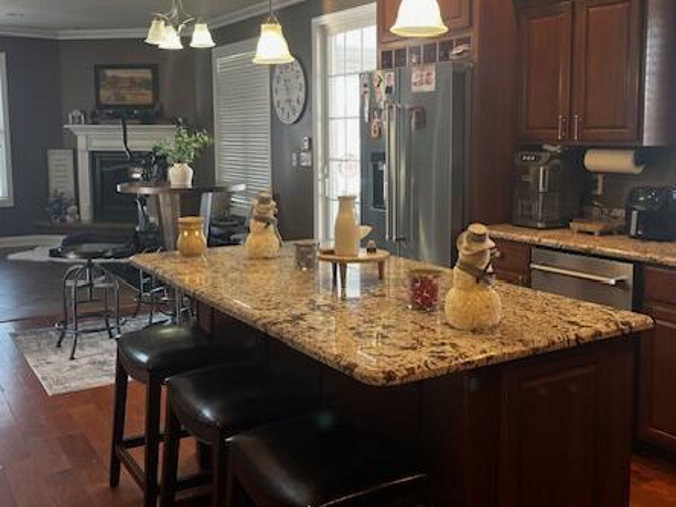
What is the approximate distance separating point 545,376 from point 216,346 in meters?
1.34

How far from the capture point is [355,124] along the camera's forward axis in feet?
19.6

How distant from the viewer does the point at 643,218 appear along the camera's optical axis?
11.2 ft

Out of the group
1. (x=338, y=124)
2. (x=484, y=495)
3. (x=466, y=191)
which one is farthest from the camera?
(x=338, y=124)

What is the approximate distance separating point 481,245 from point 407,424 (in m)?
0.54

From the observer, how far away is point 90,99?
9333 mm

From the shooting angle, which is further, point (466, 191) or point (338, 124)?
point (338, 124)

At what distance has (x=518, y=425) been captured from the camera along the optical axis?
71.2 inches

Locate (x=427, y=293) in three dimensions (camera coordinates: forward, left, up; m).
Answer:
(2.09, -0.25, -0.11)

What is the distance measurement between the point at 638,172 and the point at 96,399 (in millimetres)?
3025

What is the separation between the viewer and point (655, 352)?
3101mm

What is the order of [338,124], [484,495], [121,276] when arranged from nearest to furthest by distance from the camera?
1. [484,495]
2. [121,276]
3. [338,124]

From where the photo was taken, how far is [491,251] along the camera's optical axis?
6.03ft

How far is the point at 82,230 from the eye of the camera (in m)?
9.04

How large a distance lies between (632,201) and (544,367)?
193cm

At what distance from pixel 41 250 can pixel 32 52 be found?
2.41 metres

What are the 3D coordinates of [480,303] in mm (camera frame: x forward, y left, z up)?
(1850, -352, -124)

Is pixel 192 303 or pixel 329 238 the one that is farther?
pixel 329 238

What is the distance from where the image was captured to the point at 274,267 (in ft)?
9.23

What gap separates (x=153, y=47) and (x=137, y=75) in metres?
0.39

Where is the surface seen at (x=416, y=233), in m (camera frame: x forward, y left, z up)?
(4.20, -0.44, 0.11)

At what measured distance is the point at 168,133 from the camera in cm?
902

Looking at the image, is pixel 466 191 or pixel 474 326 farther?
pixel 466 191
